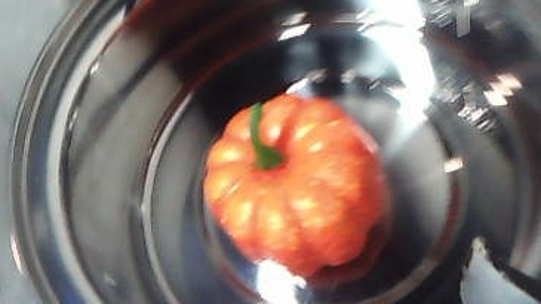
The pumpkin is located 5.6 inches from the end effector's fingertips.
